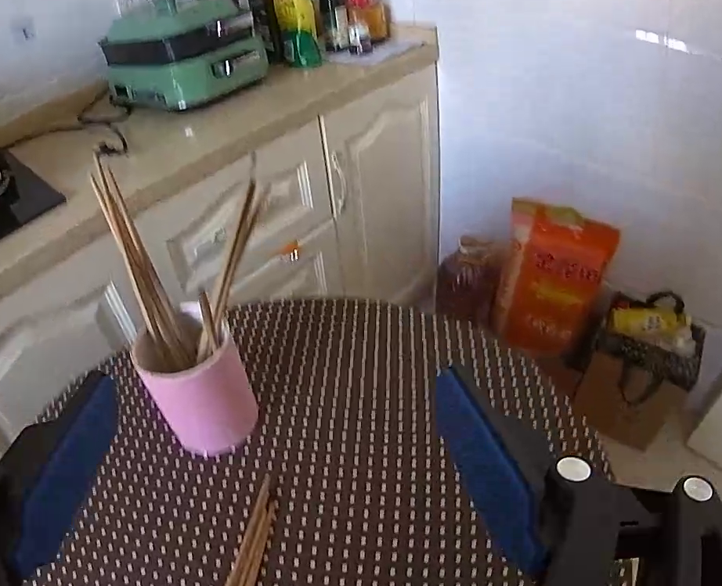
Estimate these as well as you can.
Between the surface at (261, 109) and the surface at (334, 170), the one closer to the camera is the surface at (261, 109).
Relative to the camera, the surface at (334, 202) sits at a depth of 96.8 cm.
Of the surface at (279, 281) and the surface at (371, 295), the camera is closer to the surface at (279, 281).
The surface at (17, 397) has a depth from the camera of 56.7 cm.
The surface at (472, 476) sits 9.3 cm from the camera.
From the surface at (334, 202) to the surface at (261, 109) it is 25.6 cm.
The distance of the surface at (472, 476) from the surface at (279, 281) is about 86.0 cm.
